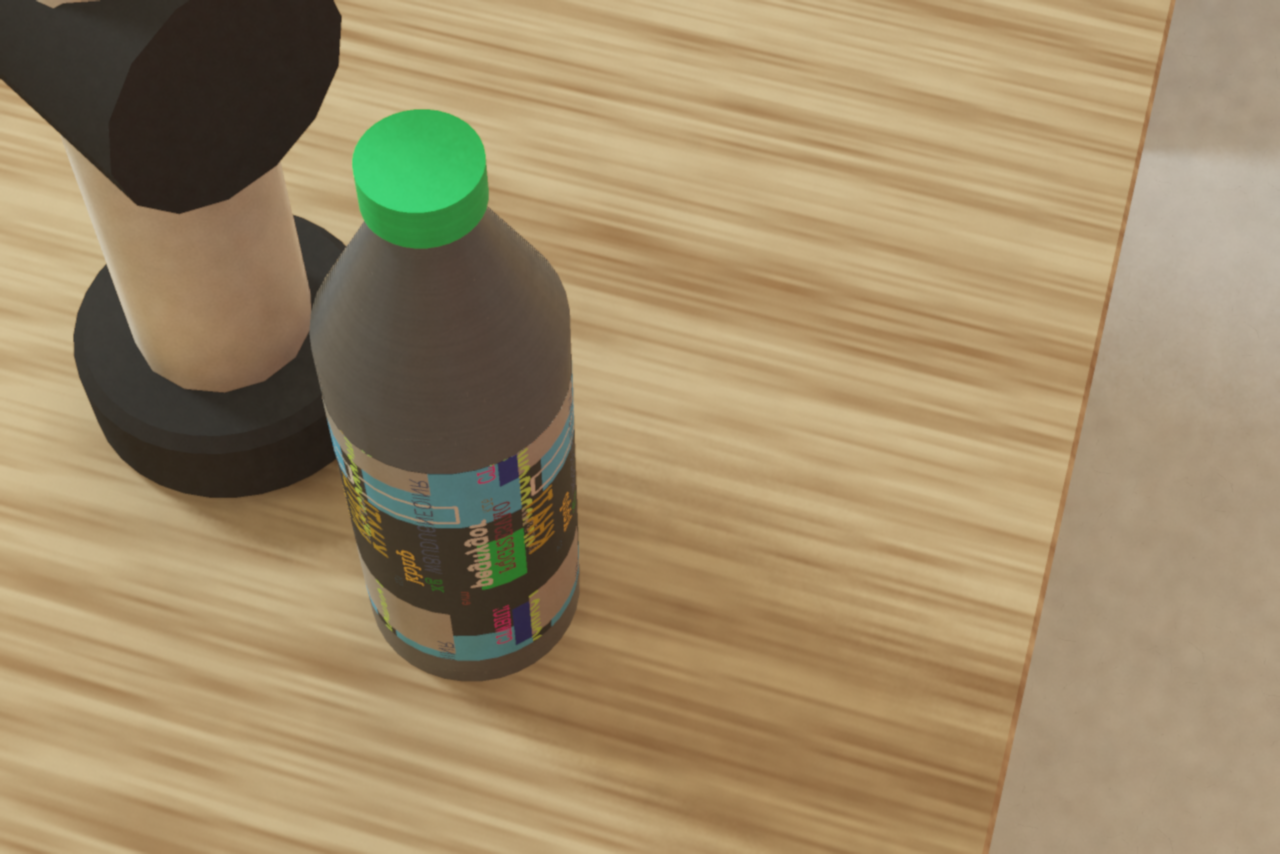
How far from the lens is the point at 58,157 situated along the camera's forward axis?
2.336 ft

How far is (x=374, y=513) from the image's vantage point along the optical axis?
0.532 m

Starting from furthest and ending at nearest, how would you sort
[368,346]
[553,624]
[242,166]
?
[553,624] > [242,166] > [368,346]

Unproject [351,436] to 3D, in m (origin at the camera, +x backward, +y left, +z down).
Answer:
(-0.502, 0.072, 0.002)

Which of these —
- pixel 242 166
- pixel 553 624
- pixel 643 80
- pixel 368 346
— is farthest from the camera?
pixel 643 80

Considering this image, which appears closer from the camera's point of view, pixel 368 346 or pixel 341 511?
pixel 368 346

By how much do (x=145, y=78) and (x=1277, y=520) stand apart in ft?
4.089

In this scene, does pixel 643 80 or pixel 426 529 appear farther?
pixel 643 80

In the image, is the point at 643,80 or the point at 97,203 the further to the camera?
the point at 643,80

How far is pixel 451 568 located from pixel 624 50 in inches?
10.64

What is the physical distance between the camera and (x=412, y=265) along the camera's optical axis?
1.508 ft

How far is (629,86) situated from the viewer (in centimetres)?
73.2

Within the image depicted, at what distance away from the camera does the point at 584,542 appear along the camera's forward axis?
2.071 ft

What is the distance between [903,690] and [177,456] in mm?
233

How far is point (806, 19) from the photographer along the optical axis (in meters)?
0.751

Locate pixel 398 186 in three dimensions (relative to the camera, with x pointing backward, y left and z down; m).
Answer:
(-0.444, 0.054, -0.053)

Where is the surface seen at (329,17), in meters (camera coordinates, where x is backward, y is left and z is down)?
(-0.511, 0.079, -0.105)

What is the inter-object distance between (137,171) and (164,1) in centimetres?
4.6

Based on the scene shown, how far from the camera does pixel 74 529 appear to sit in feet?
2.074

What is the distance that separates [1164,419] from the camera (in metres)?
1.598

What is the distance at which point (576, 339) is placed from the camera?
67.2 cm

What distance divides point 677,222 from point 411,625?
0.630 feet

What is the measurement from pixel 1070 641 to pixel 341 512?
962 millimetres
